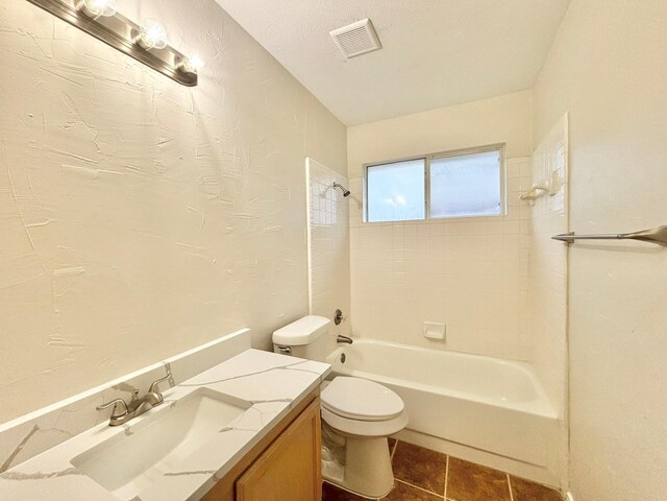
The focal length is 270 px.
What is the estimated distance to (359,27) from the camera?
1.35 metres

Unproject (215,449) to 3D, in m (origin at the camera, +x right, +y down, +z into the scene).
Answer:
(-0.30, 0.50, 0.68)

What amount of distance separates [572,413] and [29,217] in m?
2.22

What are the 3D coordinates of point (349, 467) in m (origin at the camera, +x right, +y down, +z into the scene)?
(0.09, 1.19, 1.48)

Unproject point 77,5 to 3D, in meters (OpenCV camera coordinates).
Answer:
(-0.72, -0.69, 0.75)

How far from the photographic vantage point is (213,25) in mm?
1212

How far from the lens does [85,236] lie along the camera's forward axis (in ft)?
2.60

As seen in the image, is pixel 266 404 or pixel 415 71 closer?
pixel 266 404

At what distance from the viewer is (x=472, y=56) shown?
5.33 feet

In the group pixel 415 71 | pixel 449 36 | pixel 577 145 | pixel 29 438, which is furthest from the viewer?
pixel 415 71

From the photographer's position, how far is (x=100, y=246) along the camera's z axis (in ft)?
2.71

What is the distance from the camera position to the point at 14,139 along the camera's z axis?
2.17 ft

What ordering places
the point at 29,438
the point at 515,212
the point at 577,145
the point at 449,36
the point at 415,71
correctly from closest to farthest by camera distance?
the point at 29,438, the point at 577,145, the point at 449,36, the point at 415,71, the point at 515,212

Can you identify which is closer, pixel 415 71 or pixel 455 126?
pixel 415 71

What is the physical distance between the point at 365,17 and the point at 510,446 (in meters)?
2.43

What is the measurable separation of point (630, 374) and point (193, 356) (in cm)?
152

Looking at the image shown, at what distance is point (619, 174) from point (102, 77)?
1.70 m

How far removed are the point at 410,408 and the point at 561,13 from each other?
2329 millimetres

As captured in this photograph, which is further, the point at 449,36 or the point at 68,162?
the point at 449,36

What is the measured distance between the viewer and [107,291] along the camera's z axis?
2.76 ft

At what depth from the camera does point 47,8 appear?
712 millimetres

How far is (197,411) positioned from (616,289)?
1.53m

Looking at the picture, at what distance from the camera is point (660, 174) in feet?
2.34
